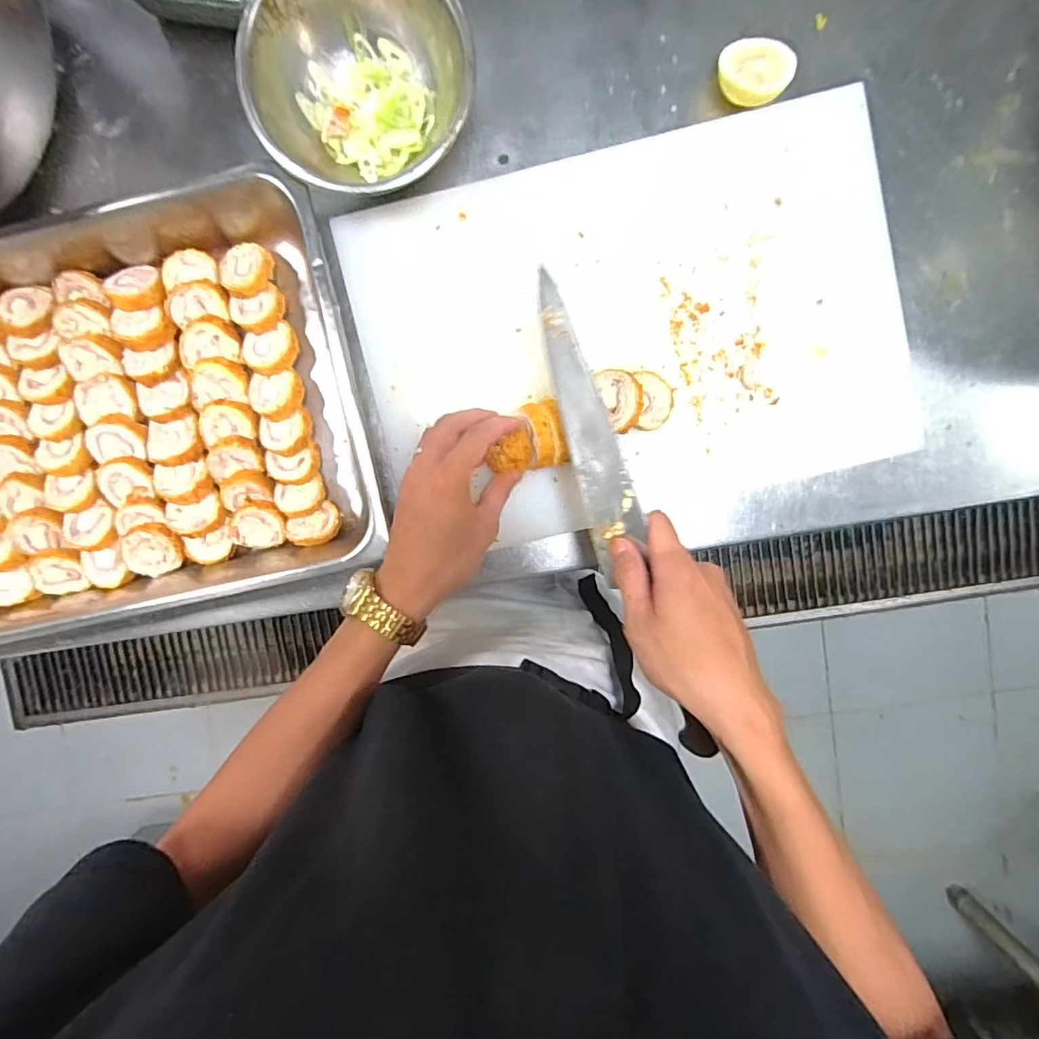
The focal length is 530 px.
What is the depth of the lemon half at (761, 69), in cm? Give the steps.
Endpoints: (716, 71), (796, 71)
Physical size ≈ 6.6 cm
Size in pixels = 796 − 716 = 80 px
Distance = focal length × physical size ÷ size in pixels = 530 × 6.6 ÷ 80 = 43.7 cm
